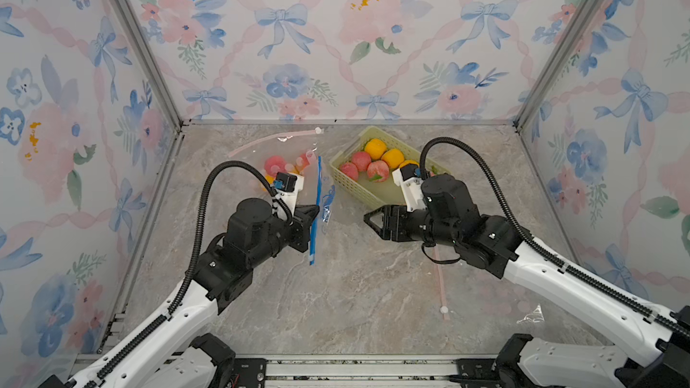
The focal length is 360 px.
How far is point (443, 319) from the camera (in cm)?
82.8
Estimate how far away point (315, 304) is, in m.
0.854
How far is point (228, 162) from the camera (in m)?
0.551
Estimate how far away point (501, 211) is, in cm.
101.3
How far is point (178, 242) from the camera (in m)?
0.952
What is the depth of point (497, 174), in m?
1.095
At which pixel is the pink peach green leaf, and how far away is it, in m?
(375, 169), 1.029 m
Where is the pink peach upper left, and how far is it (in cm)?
(361, 159), 104.9 cm
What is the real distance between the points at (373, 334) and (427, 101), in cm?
74.4
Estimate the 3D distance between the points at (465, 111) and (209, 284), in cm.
100.6
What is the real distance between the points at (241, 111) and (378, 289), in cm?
73.1
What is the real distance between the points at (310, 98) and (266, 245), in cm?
67.3
